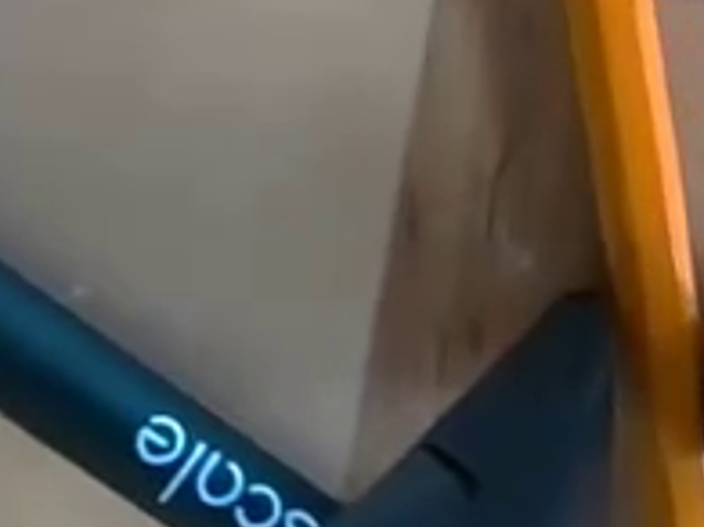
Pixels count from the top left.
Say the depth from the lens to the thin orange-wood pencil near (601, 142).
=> 9.1 centimetres
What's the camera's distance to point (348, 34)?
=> 9.2 centimetres
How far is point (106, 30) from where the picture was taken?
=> 9.4 centimetres
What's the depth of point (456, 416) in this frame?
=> 7.9 centimetres
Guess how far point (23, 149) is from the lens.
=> 9.7 centimetres
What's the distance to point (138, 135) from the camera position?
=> 9.6 centimetres
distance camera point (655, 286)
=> 9.3 centimetres
